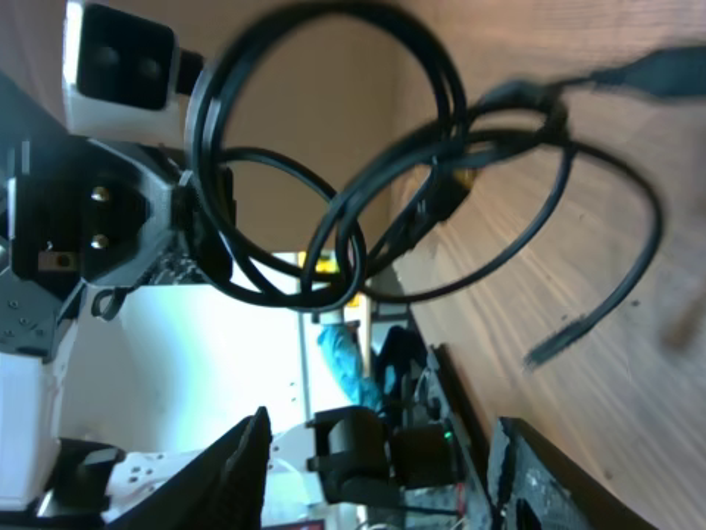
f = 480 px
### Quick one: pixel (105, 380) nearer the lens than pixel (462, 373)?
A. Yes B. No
B

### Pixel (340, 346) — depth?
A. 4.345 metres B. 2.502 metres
B

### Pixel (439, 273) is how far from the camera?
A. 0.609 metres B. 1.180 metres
A

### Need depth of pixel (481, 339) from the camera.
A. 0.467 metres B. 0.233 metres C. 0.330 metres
A

